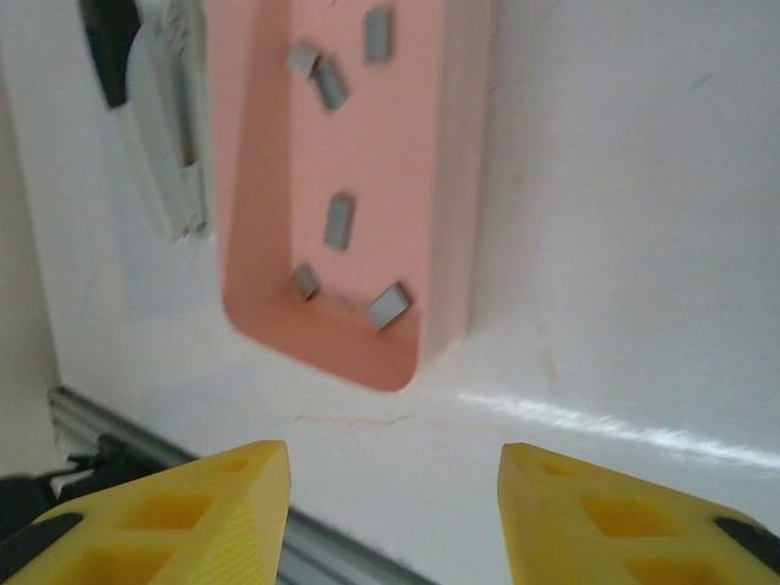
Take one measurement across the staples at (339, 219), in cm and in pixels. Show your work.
Physical size ≈ 2.7 cm
Opposite edges: (334, 248), (344, 193)
Size in pixels = √((344 − 334)² + (248 − 193)²) = 56 px
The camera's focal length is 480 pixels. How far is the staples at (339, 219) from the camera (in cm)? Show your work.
Depth = focal length × physical size ÷ size in pixels = 480 × 2.7 ÷ 56 = 23.1 cm
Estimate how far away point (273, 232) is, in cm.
25.9
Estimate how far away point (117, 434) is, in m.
0.51
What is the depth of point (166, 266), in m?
0.38
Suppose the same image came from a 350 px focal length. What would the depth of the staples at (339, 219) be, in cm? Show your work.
Depth = focal length × physical size ÷ size in pixels = 350 × 2.7 ÷ 56 = 16.9 cm
